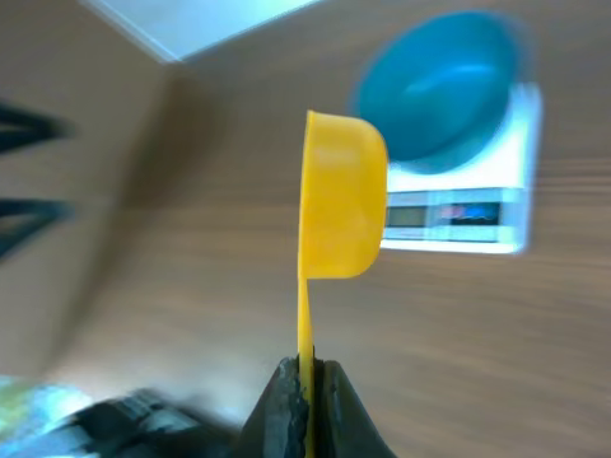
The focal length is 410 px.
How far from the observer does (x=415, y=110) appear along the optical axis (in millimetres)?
468

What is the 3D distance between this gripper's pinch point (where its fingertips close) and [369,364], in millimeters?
360

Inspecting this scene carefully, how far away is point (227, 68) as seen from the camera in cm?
89.5

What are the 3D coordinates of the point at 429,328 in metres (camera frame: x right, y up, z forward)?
(0.123, -0.099, 0.406)

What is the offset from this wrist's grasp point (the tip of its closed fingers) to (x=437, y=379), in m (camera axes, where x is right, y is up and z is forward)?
(0.122, -0.107, 0.290)

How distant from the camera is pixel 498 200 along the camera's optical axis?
0.392 meters

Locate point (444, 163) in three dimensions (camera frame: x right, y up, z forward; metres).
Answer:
(0.139, 0.065, 0.408)

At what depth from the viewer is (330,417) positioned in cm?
6.6

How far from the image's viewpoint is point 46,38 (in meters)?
0.886

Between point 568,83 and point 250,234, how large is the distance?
0.445m

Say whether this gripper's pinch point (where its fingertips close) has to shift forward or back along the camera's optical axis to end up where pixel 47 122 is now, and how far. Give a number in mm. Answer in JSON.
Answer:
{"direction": "forward", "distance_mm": 207}

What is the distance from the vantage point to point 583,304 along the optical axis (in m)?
0.334

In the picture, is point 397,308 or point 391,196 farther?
point 391,196

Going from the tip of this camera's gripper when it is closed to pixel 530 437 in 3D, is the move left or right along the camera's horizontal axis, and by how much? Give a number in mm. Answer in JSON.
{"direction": "right", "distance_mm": 178}

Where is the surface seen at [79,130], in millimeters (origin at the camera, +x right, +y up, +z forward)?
(-505, 221, 933)

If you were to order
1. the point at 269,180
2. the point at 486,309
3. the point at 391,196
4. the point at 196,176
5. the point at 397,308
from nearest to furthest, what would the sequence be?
the point at 486,309, the point at 397,308, the point at 391,196, the point at 269,180, the point at 196,176

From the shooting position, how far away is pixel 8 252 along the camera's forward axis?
13.31 inches

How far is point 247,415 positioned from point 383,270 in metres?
0.245

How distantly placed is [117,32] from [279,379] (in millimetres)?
1135

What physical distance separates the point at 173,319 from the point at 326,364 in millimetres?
632

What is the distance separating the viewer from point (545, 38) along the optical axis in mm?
447

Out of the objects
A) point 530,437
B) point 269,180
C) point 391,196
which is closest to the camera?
point 530,437

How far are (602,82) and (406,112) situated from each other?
0.191 meters

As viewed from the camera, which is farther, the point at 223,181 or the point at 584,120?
the point at 223,181

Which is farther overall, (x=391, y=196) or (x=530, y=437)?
(x=391, y=196)

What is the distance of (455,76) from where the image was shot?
44.8cm

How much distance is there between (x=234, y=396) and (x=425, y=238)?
314mm
